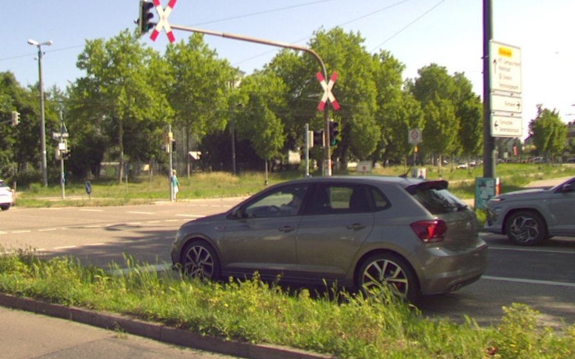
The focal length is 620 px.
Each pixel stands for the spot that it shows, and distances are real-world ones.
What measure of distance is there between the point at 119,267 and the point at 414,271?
502 centimetres

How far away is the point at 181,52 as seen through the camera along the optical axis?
182 feet

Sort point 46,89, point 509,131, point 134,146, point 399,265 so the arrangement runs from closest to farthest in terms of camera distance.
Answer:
point 399,265, point 509,131, point 46,89, point 134,146

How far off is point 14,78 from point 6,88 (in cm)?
120

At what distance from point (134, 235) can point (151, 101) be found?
38.8 metres

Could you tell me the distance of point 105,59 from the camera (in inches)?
1985

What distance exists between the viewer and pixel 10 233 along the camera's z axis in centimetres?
1517

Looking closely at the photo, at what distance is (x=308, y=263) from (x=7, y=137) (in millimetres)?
52233

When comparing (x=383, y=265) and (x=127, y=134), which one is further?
(x=127, y=134)

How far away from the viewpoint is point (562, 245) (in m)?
12.7

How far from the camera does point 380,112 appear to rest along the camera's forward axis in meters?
71.0

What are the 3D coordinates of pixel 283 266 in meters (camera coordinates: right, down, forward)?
(-0.07, 0.99, 7.31)

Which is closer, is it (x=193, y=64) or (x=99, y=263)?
(x=99, y=263)

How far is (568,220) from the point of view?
12.7 m

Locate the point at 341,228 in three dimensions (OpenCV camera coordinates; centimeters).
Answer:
(57, 53, 706)

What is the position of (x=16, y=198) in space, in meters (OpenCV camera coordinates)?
(-11.52, 0.78, 24.85)

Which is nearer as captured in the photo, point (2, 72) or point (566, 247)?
point (566, 247)

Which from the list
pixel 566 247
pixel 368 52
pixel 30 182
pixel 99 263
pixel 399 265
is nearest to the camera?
pixel 399 265

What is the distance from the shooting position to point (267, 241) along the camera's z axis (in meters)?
7.48

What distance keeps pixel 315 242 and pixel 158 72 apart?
4705 cm

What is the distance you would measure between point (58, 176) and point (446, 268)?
54096mm

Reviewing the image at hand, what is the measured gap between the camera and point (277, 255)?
7419 mm

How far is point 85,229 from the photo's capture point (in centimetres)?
1618
